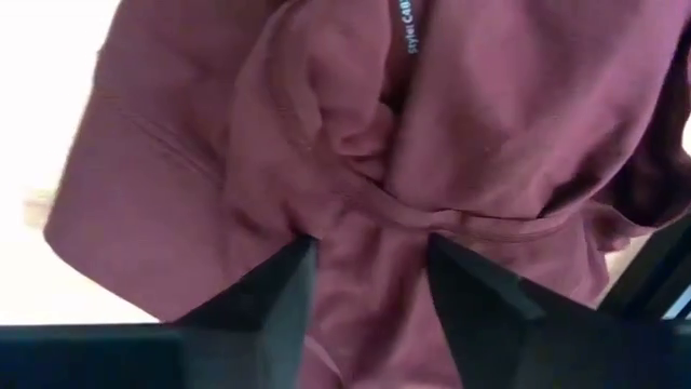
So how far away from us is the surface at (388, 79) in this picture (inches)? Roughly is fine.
About 4 inches.
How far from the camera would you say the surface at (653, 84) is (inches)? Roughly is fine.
About 4 inches.
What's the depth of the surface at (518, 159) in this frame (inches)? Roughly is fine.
About 4 inches.
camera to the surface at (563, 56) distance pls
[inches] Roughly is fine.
About 4 inches.
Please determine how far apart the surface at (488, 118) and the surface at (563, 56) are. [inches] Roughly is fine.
About 1 inch.
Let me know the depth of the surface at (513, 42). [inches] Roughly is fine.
About 4 inches.
